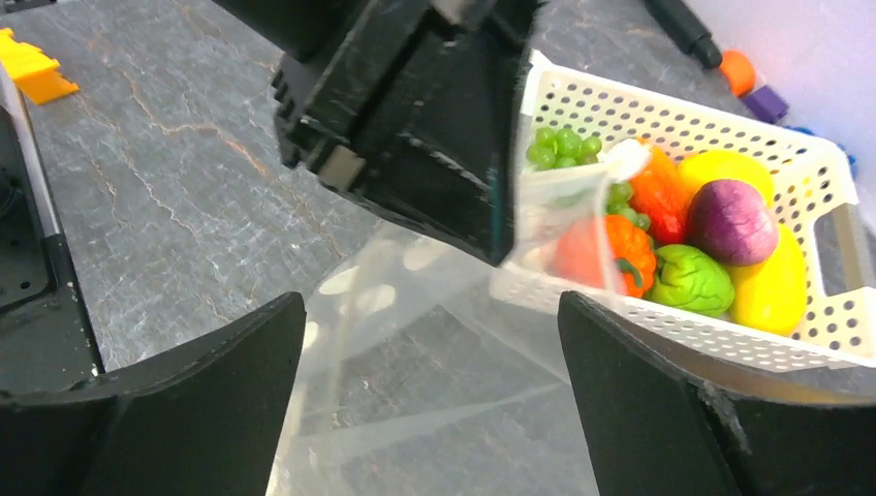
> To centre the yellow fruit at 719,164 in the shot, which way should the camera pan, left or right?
Right.
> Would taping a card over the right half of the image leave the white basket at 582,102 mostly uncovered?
No.
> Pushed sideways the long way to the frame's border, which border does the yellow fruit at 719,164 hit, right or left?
Left.
